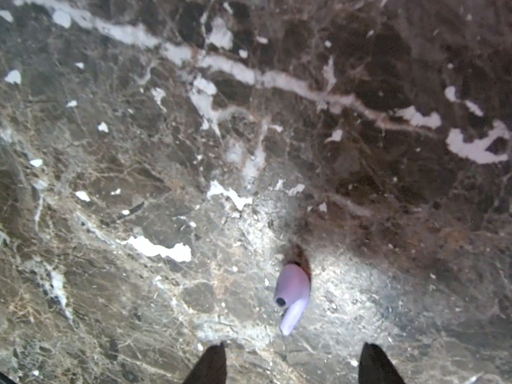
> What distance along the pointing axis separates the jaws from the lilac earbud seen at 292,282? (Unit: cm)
3.0
